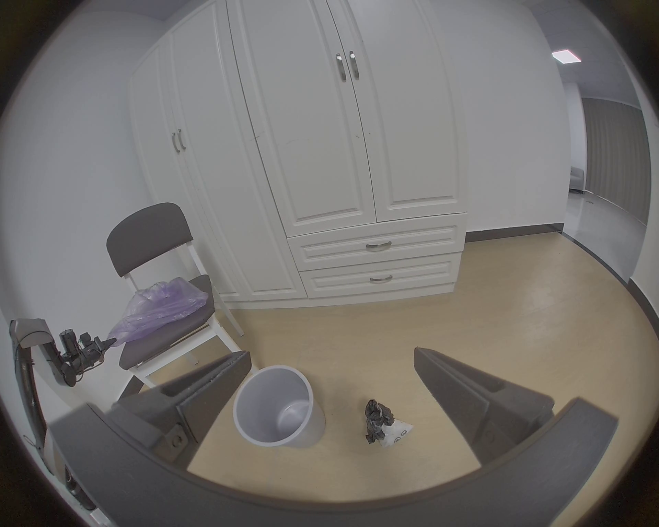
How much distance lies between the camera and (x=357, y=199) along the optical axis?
666 millimetres

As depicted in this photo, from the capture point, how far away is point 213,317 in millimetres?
465

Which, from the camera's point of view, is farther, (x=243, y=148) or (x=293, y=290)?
(x=293, y=290)

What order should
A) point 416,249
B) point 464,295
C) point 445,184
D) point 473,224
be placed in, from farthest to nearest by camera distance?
point 473,224
point 464,295
point 416,249
point 445,184

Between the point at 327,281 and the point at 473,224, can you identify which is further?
the point at 473,224

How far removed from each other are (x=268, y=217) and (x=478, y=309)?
1090 millimetres

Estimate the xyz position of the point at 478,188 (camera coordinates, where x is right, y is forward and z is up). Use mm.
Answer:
(1098, 1006, 552)

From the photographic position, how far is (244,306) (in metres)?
1.099

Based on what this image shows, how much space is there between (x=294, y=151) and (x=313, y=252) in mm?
431

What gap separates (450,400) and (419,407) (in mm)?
629

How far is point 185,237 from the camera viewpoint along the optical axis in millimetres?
620

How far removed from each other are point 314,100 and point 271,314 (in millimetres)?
1087

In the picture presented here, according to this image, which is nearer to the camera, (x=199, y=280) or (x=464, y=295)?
(x=199, y=280)

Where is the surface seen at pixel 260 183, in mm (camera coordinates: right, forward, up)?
(-287, 669, 336)

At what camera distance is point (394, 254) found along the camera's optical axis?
30.04 inches

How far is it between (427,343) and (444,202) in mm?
585

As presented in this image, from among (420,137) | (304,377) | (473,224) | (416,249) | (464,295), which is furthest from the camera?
(473,224)

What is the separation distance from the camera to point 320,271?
86.7 cm

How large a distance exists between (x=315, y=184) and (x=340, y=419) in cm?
86.0

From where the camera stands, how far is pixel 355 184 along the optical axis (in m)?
0.639

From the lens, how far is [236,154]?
60.9 cm

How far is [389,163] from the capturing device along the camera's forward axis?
57.9 centimetres

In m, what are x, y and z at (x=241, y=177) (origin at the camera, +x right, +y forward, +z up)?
(-0.374, 0.661, 0.367)
